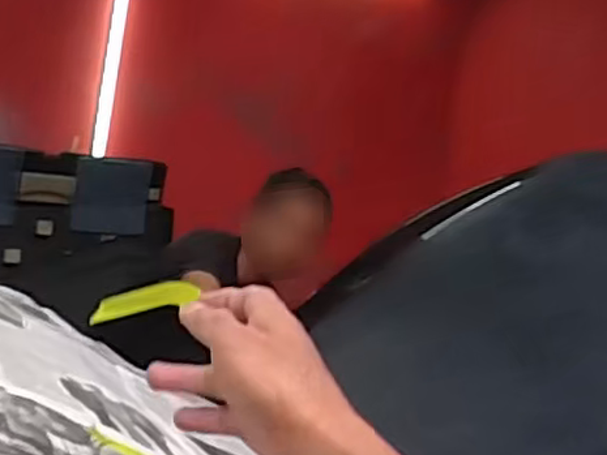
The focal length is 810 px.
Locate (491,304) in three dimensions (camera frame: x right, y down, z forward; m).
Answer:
(0.357, 0.146, 1.560)

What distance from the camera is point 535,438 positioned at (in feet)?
4.636

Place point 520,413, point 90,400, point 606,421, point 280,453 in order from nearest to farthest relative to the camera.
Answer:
point 280,453 → point 90,400 → point 606,421 → point 520,413

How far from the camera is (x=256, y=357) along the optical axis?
1.401 feet

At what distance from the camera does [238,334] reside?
44.3 cm

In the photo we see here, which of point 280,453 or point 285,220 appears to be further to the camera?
point 285,220

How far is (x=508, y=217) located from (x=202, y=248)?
699 mm

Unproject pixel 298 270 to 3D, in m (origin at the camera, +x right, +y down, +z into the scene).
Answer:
(-0.013, 0.101, 1.912)

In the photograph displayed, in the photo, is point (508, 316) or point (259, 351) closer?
point (259, 351)

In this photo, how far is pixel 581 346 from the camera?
1343 mm

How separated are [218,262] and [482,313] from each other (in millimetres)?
643

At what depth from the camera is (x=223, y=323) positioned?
0.460 m

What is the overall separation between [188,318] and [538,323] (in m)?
1.089

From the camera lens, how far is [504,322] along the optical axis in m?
1.522

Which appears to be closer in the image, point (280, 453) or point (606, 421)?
point (280, 453)

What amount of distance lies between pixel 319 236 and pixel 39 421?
1.474 m

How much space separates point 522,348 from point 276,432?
1.124 m

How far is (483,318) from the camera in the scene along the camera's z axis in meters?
1.557

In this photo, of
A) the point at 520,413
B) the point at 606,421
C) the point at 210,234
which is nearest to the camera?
the point at 606,421

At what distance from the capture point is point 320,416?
0.408 m

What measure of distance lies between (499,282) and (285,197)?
0.594 m

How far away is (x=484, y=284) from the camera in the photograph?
1593mm

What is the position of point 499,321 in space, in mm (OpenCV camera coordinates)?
(365, 175, 1530)
